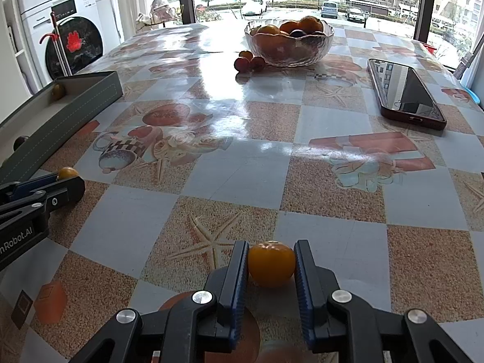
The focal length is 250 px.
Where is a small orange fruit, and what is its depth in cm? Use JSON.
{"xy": [271, 262], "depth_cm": 10.3}
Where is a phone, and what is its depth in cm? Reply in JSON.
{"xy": [406, 93], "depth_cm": 24.4}
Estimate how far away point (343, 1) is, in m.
2.356
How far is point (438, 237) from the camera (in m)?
0.131
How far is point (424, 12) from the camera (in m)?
1.215
